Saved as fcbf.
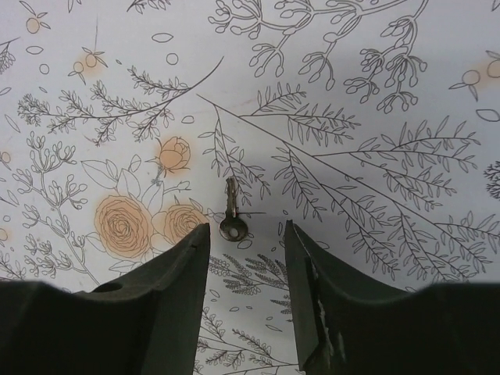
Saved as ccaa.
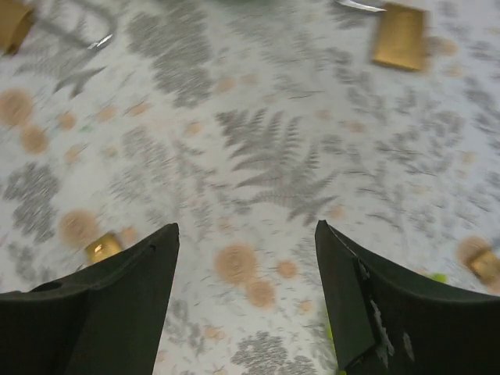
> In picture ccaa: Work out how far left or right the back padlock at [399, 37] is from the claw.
Right by 15.9 cm
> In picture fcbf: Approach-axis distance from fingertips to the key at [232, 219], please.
Approx. 1.0 cm
